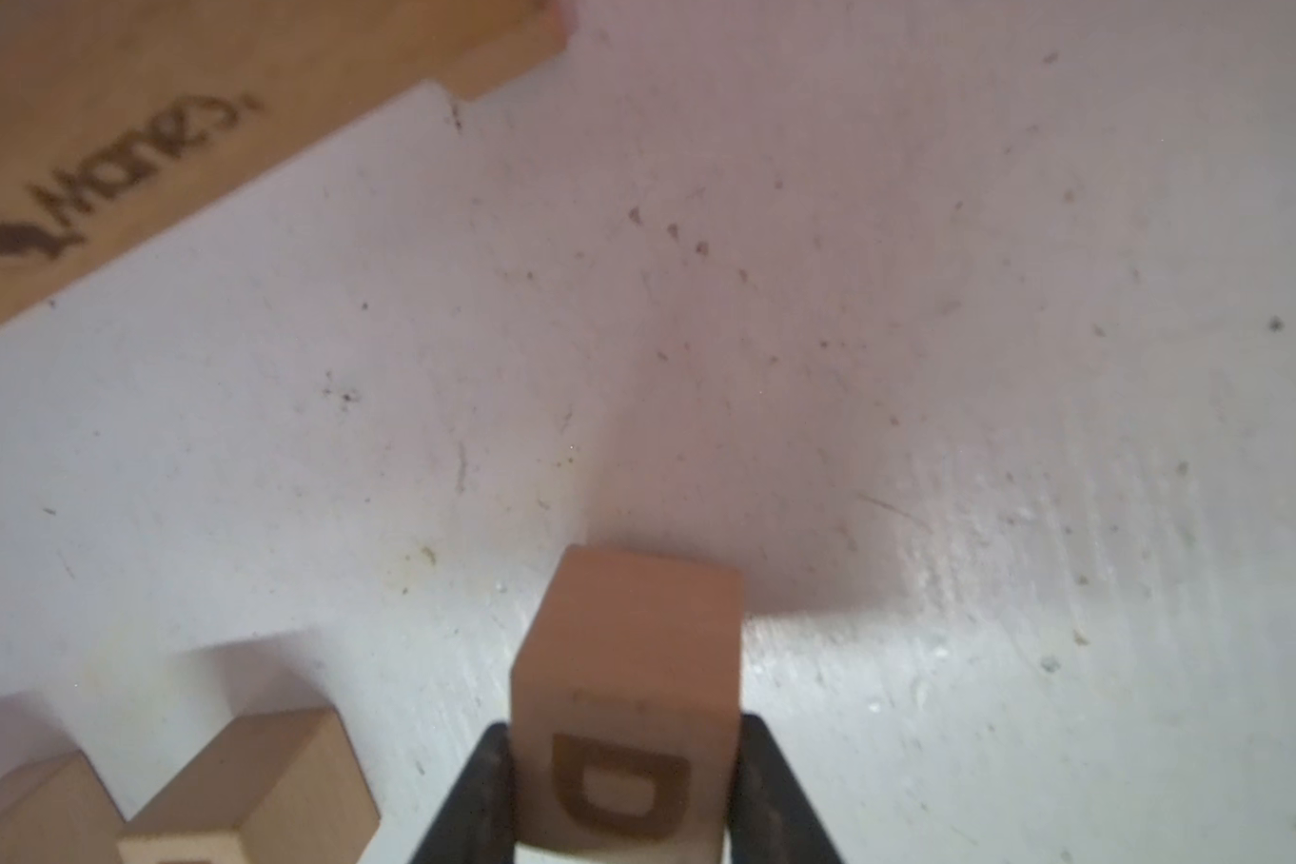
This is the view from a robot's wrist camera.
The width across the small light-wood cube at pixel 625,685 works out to 1 inch.
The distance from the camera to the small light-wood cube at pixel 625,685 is 3 inches.
